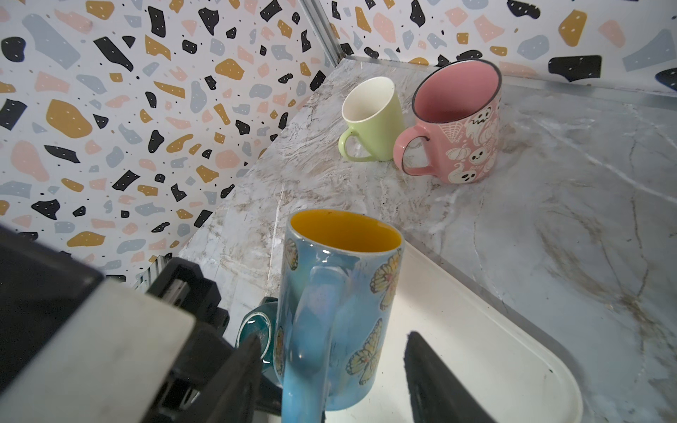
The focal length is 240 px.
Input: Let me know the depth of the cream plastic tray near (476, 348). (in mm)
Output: Approximately 242 mm.
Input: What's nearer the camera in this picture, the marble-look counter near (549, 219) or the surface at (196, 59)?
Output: The marble-look counter near (549, 219).
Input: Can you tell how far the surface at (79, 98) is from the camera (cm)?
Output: Approximately 45.5 cm.
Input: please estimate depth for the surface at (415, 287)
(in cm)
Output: Approximately 29.6 cm.
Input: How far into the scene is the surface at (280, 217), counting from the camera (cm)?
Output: Approximately 48.4 cm.
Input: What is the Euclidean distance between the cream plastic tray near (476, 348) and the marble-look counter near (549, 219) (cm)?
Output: Approximately 15.5 cm.
